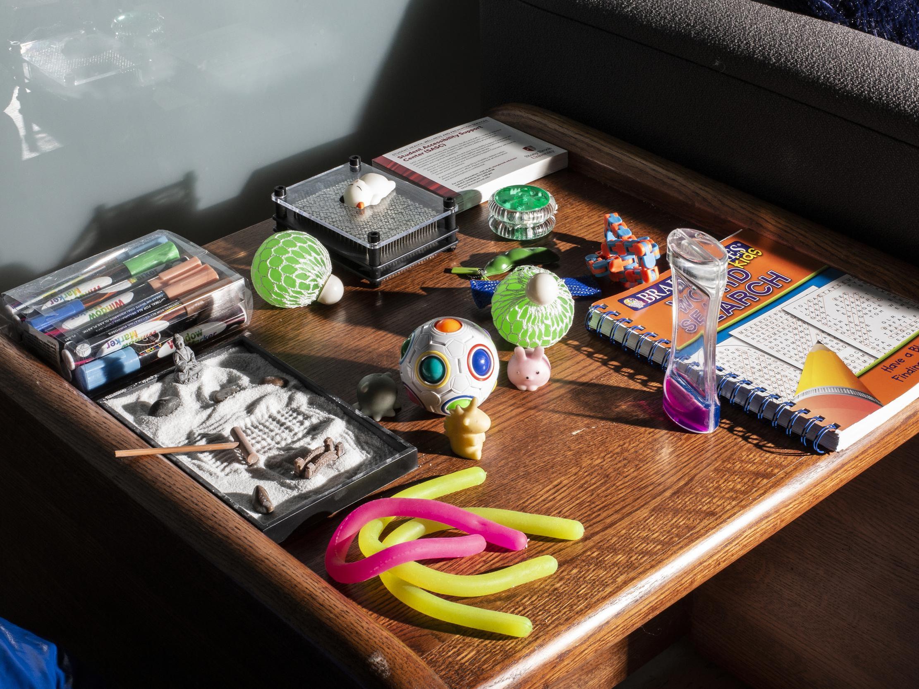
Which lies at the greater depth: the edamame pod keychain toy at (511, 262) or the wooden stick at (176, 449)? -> the edamame pod keychain toy
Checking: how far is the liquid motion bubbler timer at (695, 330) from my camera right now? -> 976 mm
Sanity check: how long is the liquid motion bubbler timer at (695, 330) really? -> 137 mm
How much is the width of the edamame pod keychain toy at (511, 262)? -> 16 mm
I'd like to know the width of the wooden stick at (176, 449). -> 4 mm
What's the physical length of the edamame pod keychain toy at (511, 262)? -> 92 mm
